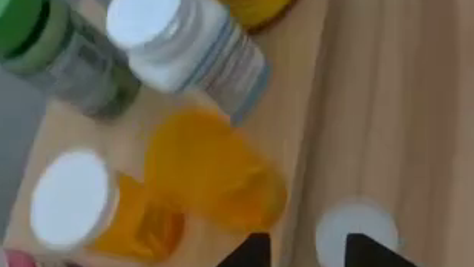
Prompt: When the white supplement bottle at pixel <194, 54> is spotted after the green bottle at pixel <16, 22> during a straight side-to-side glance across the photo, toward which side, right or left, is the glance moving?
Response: right

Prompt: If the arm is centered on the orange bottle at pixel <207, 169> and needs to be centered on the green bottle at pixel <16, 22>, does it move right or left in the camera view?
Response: left

